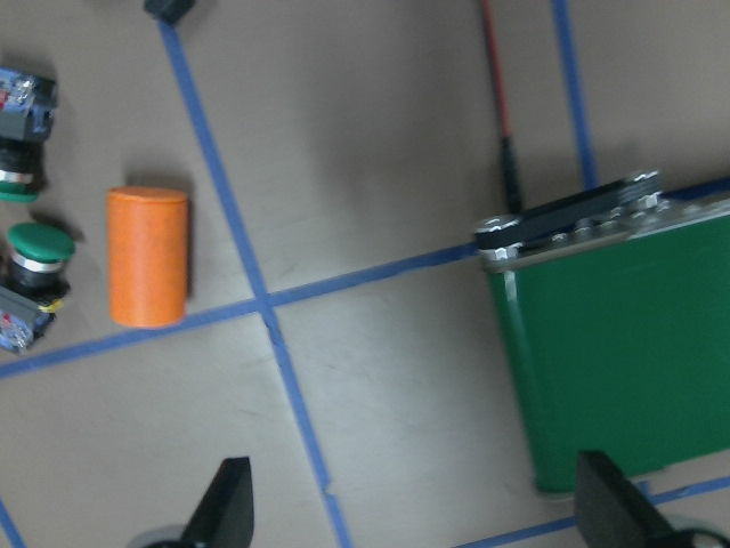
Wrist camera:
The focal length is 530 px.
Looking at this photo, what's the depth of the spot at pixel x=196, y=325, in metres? Around 0.375 m
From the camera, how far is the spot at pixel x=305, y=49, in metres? Around 0.334 m
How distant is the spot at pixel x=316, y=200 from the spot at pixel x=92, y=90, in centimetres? Around 15.6 cm
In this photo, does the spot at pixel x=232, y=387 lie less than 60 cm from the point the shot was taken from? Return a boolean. True
